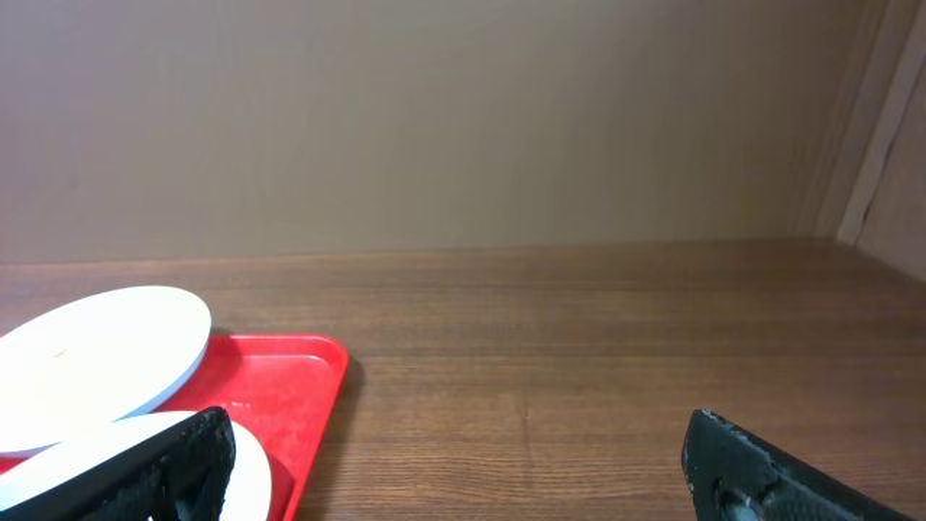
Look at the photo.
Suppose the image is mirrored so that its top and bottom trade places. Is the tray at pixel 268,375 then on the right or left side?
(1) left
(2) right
1
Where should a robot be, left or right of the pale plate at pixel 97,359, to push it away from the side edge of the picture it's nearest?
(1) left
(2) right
1
